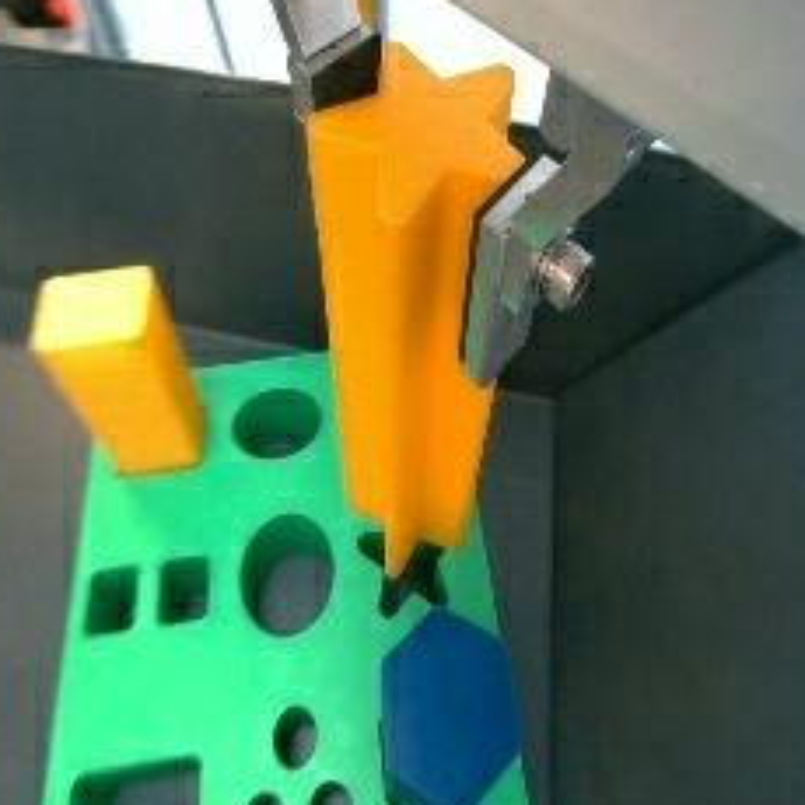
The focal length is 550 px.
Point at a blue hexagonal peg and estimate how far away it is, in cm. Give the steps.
Pixel: (453, 708)
Edges: (383, 715), (516, 715)
Apparent size = 516 - 383 = 133 px
True size: about 4.4 cm
Distance = focal length * true size / apparent size = 550 * 4.4 / 133 = 18.2 cm
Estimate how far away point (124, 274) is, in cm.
26.2
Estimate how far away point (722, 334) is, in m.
0.314
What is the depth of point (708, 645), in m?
0.264
